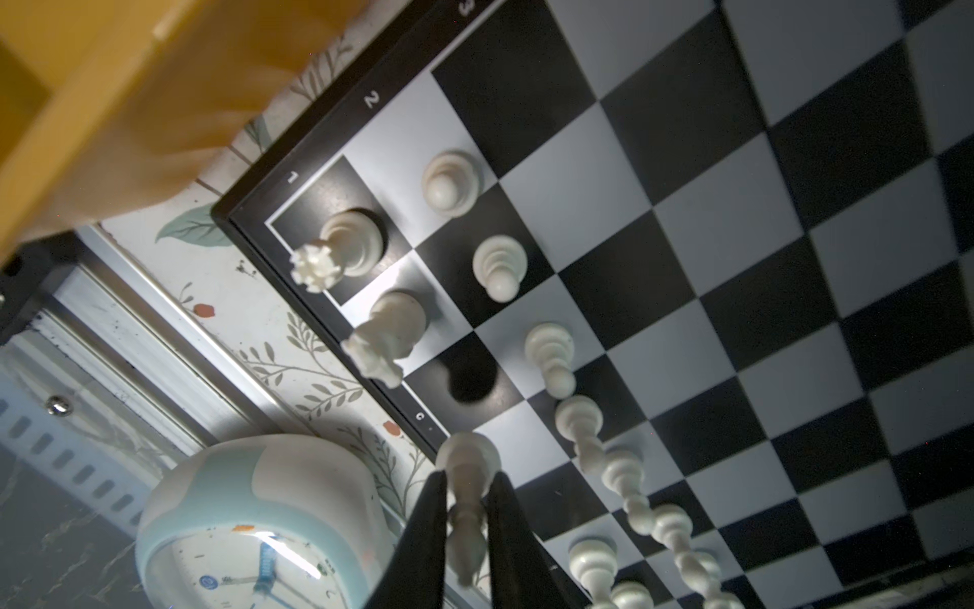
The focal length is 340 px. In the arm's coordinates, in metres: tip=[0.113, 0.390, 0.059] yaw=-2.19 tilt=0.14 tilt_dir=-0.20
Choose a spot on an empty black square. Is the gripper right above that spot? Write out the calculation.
Empty black square: at (463, 379)
Spot straight below the gripper: (466, 491)
Gap right in the image ≈ -0.003 m
Gap up in the image ≈ 0.014 m
Image right, in the arm's axes = (cos(yaw), sin(yaw)) = (cos(-2.19), sin(-2.19)) = (-0.580, -0.814)
Image up, in the arm's axes = (-sin(yaw), cos(yaw)) = (0.814, -0.580)
Move = gap right · image right + gap up · image up = -0.003 · (-0.580, -0.814) + 0.014 · (0.814, -0.580) = (0.013, -0.006) m
New position = tip + move = (0.113, 0.390) + (0.013, -0.006) = (0.126, 0.384) m
Distance to move = √(0.013² + (-0.006)²) = 0.014 m
Lined up (within 0.02 m)? 0.014 < 0.02, so yes
